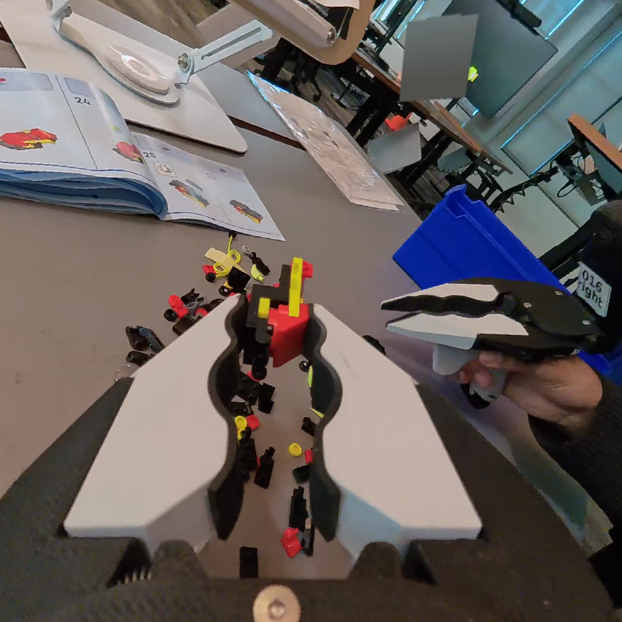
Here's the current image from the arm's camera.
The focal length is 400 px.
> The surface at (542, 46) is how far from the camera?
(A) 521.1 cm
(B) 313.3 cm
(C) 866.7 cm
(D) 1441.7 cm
A
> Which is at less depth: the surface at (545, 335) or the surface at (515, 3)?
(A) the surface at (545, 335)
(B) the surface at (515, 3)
A
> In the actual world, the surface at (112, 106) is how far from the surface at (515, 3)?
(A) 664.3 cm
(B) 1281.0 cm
A
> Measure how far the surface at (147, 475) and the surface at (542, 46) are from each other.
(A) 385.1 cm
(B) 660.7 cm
B
